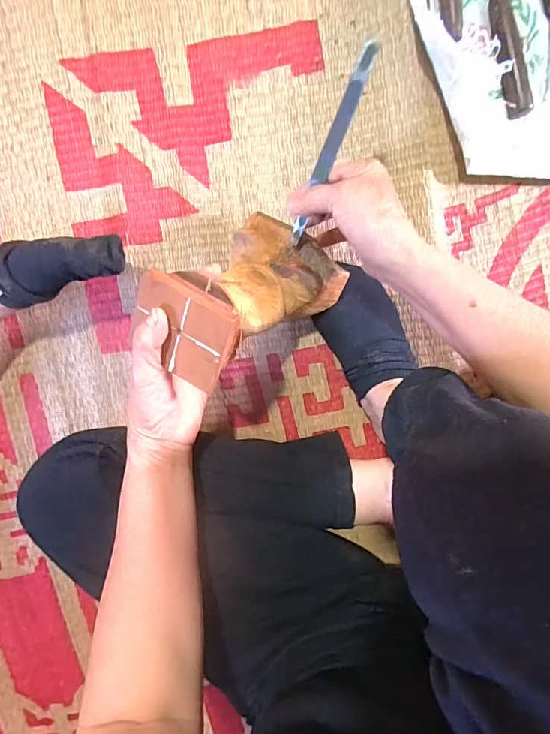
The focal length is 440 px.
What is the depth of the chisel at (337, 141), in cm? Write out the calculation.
Edge pixels: (375, 39), (292, 244)
Real span ≈ 18.2 cm
Span in pixels = √((375 - 292)² + (244 - 39)²) = 221 px
Distance from the camera = focal length × real span / span in pixels = 440 × 18.2 / 221 = 36.2 cm
